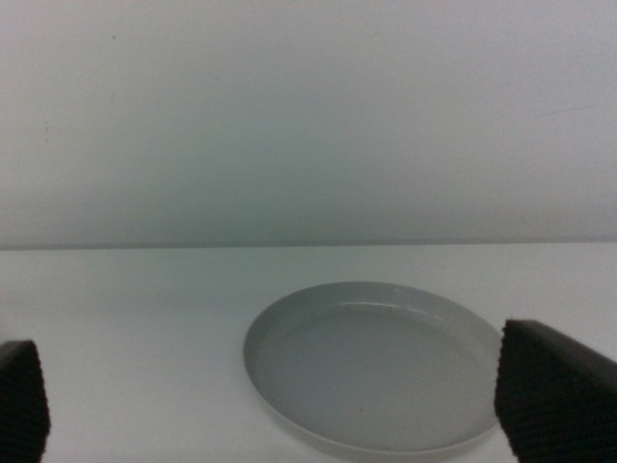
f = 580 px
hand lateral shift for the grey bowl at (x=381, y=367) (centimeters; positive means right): 9
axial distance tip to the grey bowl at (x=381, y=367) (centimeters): 28
